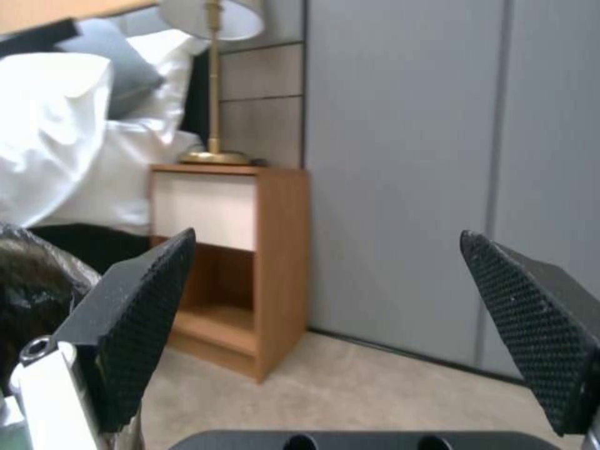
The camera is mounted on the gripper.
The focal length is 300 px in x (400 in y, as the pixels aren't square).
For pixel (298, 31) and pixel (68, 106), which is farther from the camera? pixel (298, 31)
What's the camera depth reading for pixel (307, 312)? 106.7 centimeters
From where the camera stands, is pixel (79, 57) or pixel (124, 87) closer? pixel (79, 57)
